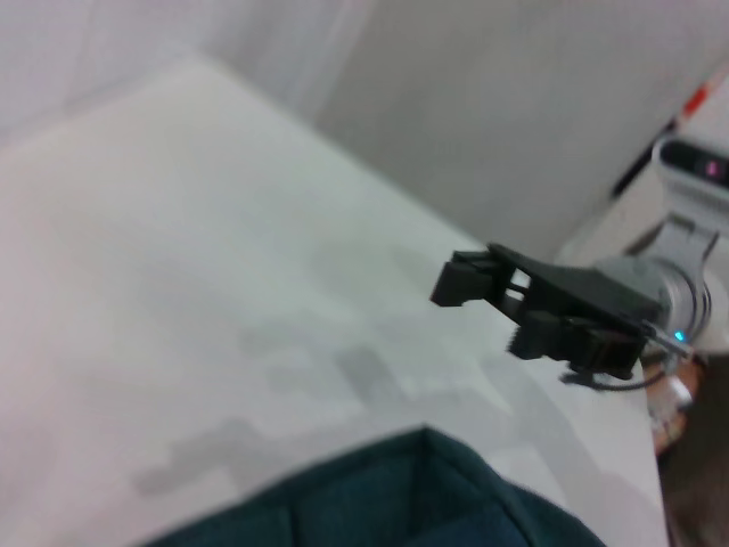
Prompt: Is the point at (144, 507) nearer to the camera than the point at (111, 148), or the other way round?
Response: The point at (144, 507)

Prompt: Please determine whether the point at (123, 74) is closer to the camera than the point at (709, 56).
Response: Yes

Prompt: please estimate depth for the point at (672, 120)
Response: 55.4 in

Prompt: Find the depth of the point at (406, 119).
Response: 59.1 in

Prompt: The point at (81, 130): less than 9.5 in from camera?
Response: No

Prompt: Distance of the point at (672, 120) relative to the point at (144, 507)?
Response: 53.4 in

